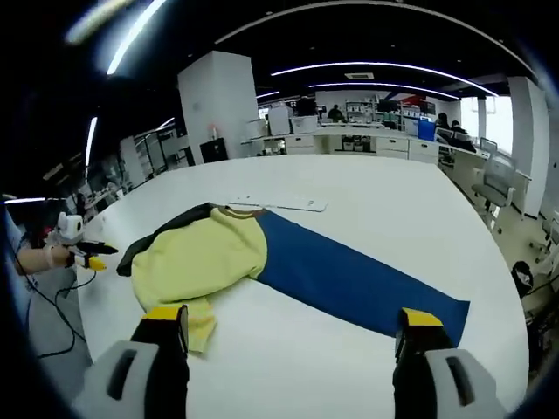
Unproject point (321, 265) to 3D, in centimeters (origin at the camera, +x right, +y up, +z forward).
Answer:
(5.1, -6.6, 27.7)

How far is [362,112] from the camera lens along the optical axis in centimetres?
483.8

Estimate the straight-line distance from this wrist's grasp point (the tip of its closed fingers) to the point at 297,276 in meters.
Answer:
0.138

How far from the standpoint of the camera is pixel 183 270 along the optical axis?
0.295m

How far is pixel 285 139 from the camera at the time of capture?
220.6 cm

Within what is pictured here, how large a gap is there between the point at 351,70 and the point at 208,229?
248.36 inches

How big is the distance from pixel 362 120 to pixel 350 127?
48.96 inches

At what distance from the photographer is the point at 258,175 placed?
751 mm

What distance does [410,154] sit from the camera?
168.3 cm

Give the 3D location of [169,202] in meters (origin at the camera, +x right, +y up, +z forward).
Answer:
(-0.520, 0.091, 0.670)

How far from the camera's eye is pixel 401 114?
4.071 meters

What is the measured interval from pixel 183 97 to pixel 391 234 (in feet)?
11.930

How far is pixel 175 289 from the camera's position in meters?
0.250

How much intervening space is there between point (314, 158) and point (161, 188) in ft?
3.066

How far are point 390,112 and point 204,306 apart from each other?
5.988 meters

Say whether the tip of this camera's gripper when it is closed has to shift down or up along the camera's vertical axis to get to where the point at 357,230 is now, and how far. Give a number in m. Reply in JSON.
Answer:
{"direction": "up", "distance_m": 0.040}

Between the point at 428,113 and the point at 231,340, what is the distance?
5.654m

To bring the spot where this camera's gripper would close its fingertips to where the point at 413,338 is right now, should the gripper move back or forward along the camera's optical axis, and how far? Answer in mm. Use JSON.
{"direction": "back", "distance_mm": 69}

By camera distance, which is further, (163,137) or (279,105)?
(163,137)

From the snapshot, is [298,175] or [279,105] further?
[279,105]

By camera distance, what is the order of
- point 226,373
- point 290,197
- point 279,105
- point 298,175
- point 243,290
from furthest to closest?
point 279,105 → point 298,175 → point 290,197 → point 243,290 → point 226,373

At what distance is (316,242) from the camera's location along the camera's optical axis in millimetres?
328

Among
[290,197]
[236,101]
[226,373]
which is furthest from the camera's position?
[236,101]

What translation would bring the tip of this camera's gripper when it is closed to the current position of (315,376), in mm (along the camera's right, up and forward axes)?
(16, -103, 11)

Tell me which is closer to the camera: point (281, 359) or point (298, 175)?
point (281, 359)

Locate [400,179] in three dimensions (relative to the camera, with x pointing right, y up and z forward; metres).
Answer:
(0.386, 0.152, 0.543)

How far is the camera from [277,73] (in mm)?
3716
